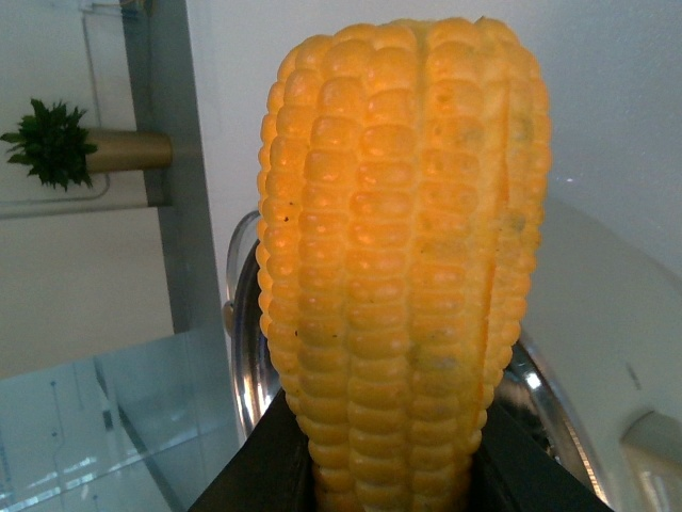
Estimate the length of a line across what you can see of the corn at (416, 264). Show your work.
Physical span ≈ 4.4 cm
Endpoints: (259, 264), (534, 264)
Span in the image = 534 − 259 = 275 px
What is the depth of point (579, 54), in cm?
22.0
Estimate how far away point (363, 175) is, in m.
0.061
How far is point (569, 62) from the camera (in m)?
0.224
